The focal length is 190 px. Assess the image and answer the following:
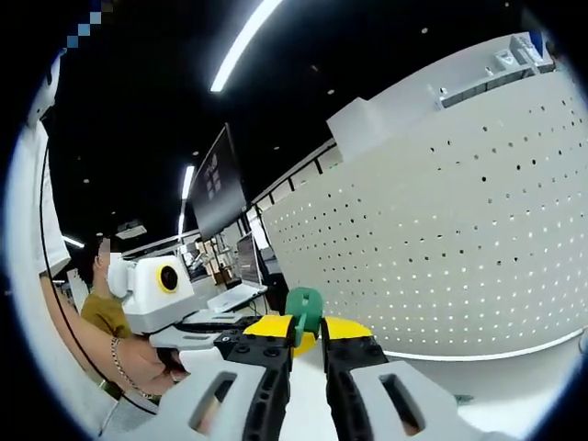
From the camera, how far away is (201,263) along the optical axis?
4.377 m

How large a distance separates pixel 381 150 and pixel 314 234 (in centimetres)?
20.2

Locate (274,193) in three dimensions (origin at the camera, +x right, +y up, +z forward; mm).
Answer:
(-826, 885, 5207)

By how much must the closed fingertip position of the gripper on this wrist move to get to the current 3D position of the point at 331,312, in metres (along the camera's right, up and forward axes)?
(0.048, -0.138, 0.272)

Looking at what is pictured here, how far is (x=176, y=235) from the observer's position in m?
4.901

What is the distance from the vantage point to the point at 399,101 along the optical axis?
2.070 m

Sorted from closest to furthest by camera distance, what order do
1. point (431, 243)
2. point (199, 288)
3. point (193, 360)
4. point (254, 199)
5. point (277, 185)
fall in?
point (193, 360)
point (431, 243)
point (199, 288)
point (277, 185)
point (254, 199)

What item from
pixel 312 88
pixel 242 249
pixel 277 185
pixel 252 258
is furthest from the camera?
pixel 277 185

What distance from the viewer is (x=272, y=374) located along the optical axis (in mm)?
52

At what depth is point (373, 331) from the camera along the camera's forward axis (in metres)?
0.321

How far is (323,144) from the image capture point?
3.753 m

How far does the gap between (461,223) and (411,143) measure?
116 millimetres

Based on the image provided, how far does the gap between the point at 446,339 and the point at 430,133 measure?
0.302 meters

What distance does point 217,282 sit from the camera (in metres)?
4.139

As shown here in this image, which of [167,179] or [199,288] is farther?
[199,288]

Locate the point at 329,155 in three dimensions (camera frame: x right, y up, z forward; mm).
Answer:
(508, 1438, 3785)

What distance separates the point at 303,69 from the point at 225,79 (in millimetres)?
1080

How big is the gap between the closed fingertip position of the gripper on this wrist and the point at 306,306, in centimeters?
1.8

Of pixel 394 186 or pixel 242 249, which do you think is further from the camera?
pixel 242 249

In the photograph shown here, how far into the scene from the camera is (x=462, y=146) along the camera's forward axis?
15.1 centimetres

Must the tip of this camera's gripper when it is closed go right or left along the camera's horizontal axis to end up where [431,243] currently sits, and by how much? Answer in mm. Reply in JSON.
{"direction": "right", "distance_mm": 153}

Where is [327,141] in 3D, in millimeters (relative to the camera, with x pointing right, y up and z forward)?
(464, 1700, 3663)

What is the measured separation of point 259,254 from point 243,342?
87.6 centimetres

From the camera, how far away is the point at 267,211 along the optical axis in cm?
47.4

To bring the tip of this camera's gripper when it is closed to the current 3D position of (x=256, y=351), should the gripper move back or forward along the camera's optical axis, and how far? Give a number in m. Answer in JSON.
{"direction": "back", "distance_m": 0.064}

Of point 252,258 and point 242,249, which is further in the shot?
point 242,249

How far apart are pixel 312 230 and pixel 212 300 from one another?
78.1cm
